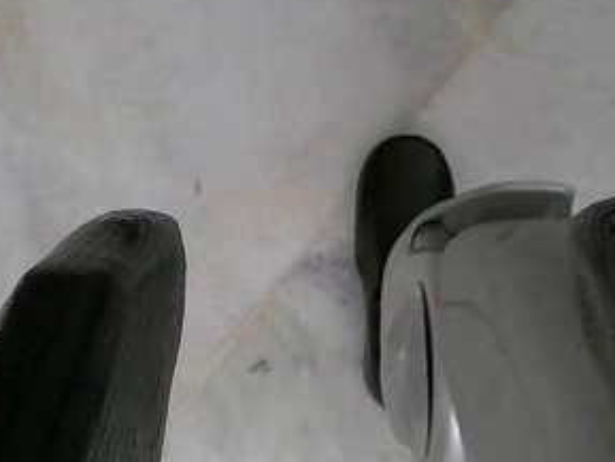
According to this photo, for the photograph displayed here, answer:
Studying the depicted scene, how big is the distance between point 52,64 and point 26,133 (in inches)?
2.15

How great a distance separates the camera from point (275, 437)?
0.66 m

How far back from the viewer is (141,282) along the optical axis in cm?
8.1

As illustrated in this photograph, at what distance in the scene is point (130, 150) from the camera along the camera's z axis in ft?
2.12

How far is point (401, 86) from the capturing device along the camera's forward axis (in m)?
0.63

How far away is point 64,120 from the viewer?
0.65 m

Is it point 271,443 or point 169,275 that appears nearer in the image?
point 169,275

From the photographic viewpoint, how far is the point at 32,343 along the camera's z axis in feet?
0.23

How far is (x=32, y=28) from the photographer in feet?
2.13

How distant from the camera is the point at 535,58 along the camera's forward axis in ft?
2.06

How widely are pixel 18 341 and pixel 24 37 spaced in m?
0.63

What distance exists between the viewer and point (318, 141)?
637 mm

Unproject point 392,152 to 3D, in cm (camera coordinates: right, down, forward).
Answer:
(6.0, -5.7, 61.2)

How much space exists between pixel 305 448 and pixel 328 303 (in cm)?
10.9

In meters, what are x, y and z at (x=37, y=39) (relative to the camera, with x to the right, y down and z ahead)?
(-0.204, -0.145, 0.648)

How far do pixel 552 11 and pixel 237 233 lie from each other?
0.28 metres

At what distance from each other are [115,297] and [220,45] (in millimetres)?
582

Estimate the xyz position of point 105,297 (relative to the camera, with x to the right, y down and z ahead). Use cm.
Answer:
(-1.7, 0.5, 7.6)

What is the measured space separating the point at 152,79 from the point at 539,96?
0.29 metres

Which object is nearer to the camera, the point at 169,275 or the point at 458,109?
the point at 169,275

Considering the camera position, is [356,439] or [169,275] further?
[356,439]
